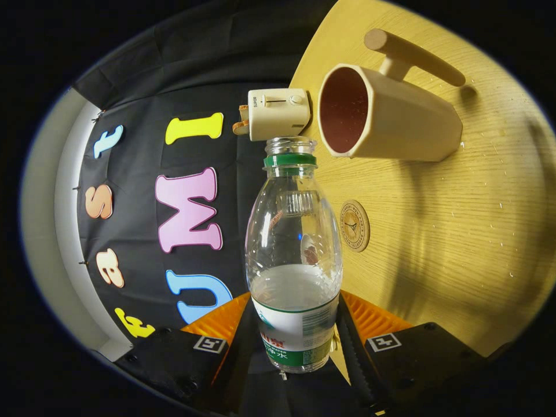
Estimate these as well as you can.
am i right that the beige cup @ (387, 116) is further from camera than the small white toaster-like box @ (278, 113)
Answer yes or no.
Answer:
no
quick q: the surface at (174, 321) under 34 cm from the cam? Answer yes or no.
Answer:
no
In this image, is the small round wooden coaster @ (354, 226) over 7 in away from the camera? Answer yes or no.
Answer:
yes
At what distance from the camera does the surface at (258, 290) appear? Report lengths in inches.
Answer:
4.0 in
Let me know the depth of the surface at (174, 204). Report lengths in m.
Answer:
0.704 m
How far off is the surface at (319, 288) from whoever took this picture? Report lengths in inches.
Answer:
3.8 in
